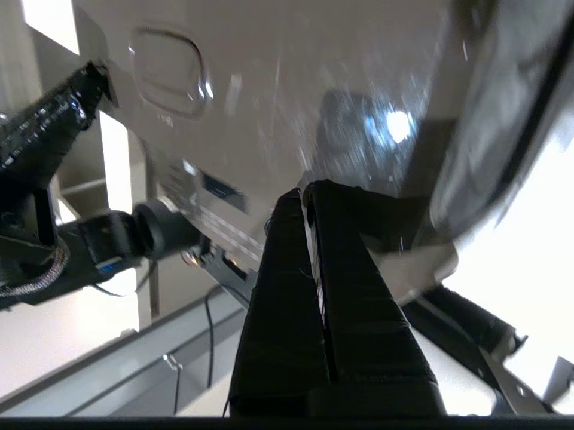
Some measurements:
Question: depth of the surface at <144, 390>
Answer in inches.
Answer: 41.2 inches.

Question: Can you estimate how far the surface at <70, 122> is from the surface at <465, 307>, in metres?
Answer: 0.423 metres.

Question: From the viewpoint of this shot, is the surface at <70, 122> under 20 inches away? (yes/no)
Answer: Yes.

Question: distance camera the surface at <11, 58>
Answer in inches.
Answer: 39.9 inches.

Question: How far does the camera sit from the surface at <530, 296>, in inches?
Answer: 12.1 inches.

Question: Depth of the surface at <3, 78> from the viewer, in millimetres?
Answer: 1022 millimetres.

